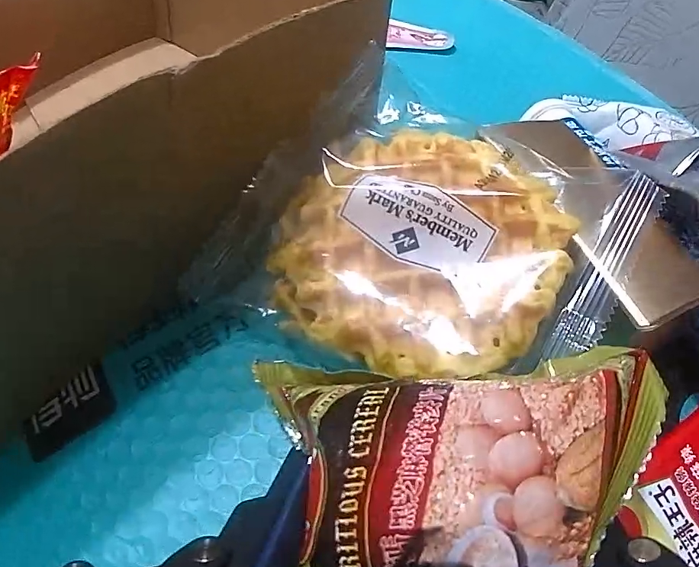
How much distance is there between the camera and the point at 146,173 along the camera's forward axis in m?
0.11

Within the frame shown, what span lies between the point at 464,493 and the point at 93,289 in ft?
0.37

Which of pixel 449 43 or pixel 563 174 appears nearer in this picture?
pixel 563 174

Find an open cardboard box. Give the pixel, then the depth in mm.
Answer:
(38, 249), 98 mm

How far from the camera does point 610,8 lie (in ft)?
1.51

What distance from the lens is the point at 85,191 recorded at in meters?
0.10

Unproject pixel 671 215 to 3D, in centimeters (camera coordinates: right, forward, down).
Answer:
(11.4, 13.9, -2.8)

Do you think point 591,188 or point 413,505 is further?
point 591,188

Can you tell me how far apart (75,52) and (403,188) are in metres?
0.28

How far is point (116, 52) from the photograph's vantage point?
0.28m

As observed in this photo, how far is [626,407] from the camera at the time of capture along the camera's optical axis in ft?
0.24

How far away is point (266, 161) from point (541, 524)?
0.13 meters

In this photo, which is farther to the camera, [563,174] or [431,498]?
[563,174]

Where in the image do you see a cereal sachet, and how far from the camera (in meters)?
(468, 507), 0.067 meters

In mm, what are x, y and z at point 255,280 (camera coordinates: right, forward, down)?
(-30, 145, -1)

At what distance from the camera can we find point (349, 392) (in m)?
0.10

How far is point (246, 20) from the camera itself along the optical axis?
8.25 inches

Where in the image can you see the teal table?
(38, 551)

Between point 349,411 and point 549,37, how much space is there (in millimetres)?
341

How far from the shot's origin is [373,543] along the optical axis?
0.241 feet
